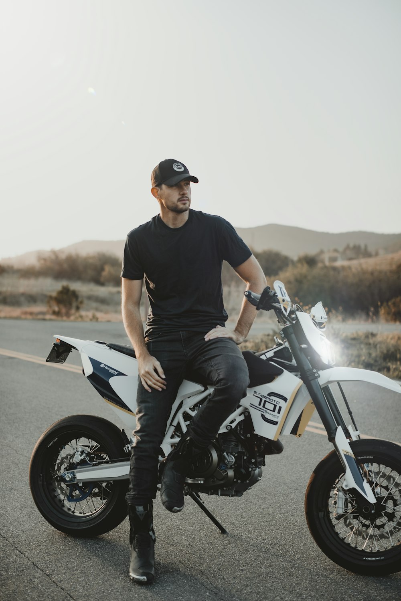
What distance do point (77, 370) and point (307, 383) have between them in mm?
7237

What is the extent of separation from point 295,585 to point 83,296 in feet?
151

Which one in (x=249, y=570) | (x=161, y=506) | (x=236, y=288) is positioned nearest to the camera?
(x=249, y=570)

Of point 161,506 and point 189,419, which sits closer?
point 189,419

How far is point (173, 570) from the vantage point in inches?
131

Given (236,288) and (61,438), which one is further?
(236,288)

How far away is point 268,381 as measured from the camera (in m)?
3.40

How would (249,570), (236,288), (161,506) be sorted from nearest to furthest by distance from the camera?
1. (249,570)
2. (161,506)
3. (236,288)

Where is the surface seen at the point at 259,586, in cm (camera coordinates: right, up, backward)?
(32, -153, -315)

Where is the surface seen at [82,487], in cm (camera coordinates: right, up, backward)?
(-77, -122, -385)

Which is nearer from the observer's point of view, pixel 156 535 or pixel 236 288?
pixel 156 535

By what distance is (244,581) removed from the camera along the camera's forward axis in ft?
10.5

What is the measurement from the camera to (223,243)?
12.3ft

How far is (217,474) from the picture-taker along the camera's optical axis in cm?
339

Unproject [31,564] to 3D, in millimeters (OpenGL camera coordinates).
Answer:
(-964, -1505, -3350)

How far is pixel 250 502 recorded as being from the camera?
4.33 m

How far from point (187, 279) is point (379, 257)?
43260 mm

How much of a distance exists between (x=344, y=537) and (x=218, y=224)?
202cm

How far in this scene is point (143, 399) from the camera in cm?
350

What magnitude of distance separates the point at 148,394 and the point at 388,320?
62.2ft

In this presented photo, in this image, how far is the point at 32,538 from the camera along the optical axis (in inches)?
146

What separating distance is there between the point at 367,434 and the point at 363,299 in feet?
79.7

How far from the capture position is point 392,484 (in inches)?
128
